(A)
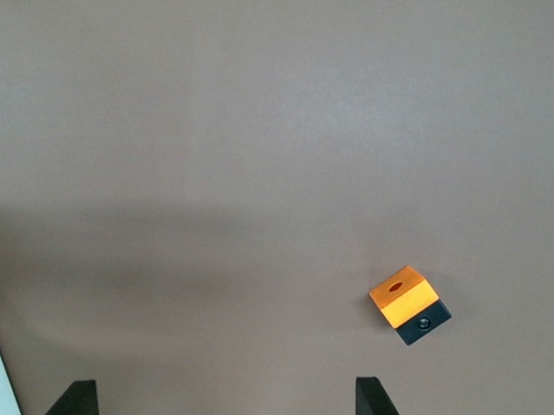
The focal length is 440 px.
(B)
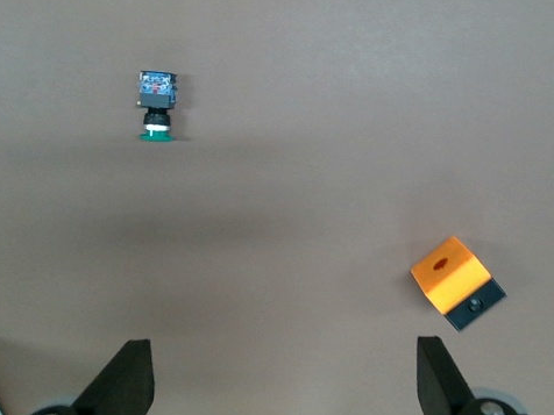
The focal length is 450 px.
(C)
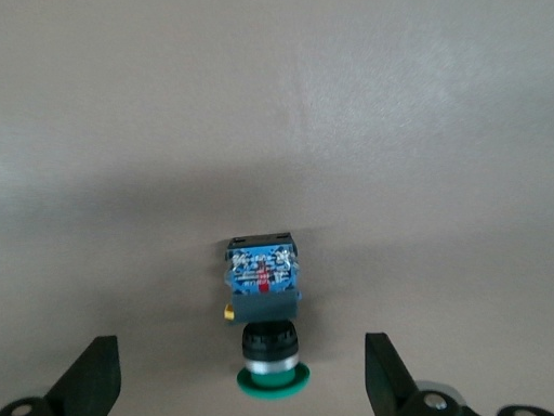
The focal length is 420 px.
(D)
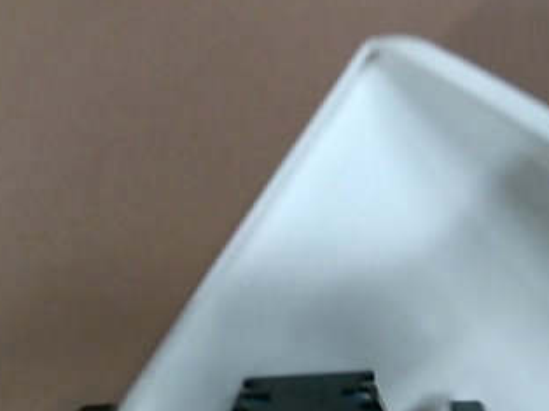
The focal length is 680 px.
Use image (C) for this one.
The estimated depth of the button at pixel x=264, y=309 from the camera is 21 centimetres.
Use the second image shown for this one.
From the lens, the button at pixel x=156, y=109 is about 52 centimetres away.
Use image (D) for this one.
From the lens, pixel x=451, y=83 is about 21 centimetres away.
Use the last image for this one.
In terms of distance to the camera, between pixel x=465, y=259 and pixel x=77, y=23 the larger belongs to pixel x=77, y=23.
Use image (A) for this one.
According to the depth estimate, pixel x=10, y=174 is 63 centimetres from the camera.
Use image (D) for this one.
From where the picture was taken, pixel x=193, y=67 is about 24 centimetres away.
